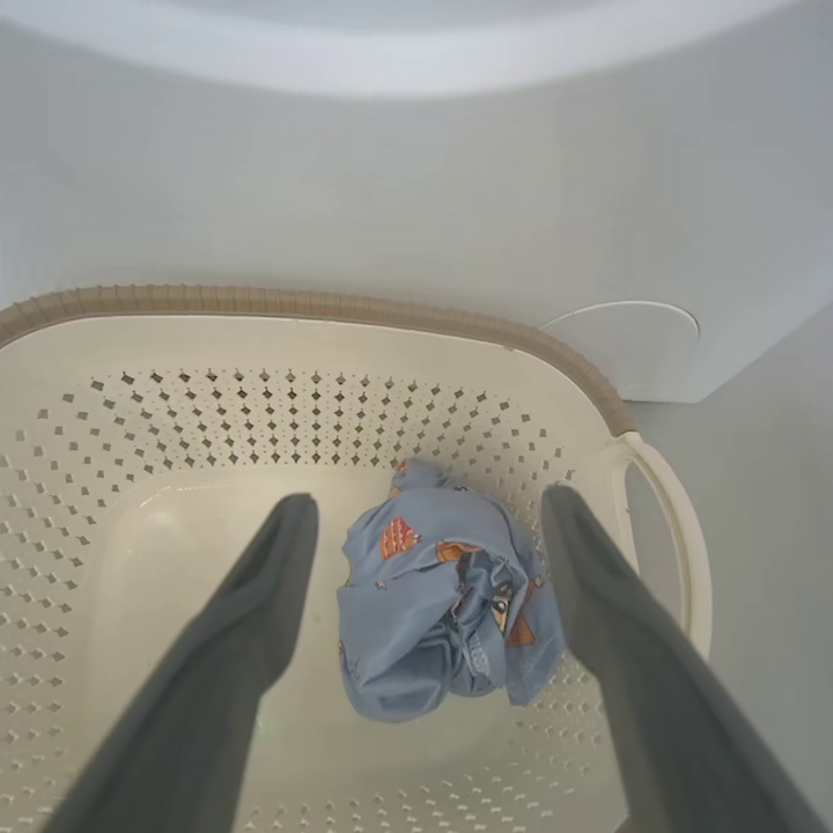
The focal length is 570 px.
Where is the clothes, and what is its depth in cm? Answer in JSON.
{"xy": [448, 602], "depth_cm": 21.8}
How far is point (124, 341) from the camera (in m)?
0.218
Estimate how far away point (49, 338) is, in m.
0.203
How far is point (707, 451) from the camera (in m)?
0.389
